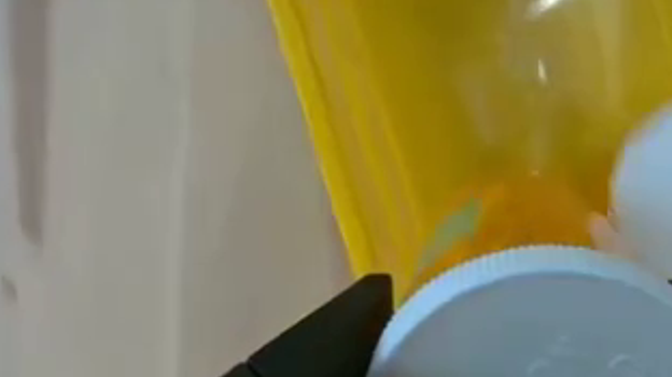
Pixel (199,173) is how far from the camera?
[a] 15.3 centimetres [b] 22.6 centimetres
b
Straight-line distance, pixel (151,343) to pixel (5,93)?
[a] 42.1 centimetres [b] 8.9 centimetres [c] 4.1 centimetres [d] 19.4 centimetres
b
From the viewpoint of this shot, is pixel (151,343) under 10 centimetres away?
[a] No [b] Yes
a
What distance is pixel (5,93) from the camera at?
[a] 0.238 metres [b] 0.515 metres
a
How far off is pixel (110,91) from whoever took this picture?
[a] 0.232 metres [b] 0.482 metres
a
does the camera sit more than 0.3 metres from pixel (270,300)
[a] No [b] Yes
a
